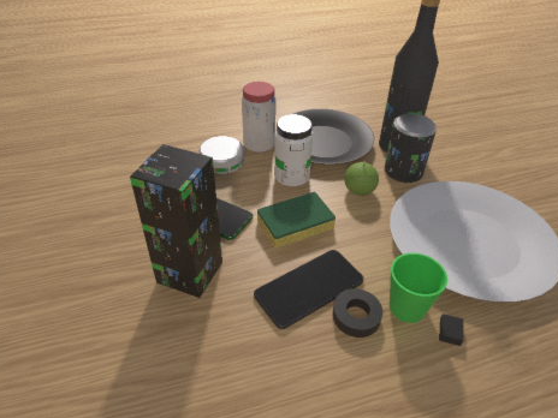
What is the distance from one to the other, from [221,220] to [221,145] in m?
0.179

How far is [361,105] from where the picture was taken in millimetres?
1065

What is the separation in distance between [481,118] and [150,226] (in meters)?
0.796

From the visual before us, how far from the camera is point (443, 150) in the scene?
93.6 centimetres

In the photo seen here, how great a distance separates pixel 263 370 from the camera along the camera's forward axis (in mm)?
579

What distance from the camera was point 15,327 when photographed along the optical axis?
61.6cm

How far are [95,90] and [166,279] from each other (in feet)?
2.117

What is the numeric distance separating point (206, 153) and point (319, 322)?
0.393 metres

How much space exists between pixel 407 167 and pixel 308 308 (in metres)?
0.342

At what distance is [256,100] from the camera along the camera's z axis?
836 mm

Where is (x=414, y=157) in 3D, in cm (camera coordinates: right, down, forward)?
(23.9, -9.1, 81.2)

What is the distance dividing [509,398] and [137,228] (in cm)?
58.1

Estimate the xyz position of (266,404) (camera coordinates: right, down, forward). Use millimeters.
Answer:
(-15, 231, 548)

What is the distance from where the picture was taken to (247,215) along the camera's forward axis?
772 millimetres

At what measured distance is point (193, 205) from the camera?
55.4 centimetres

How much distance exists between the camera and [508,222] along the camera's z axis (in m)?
0.774

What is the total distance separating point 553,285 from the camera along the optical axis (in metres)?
0.659

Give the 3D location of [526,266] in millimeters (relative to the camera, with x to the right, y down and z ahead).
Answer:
(376, 87, 704)
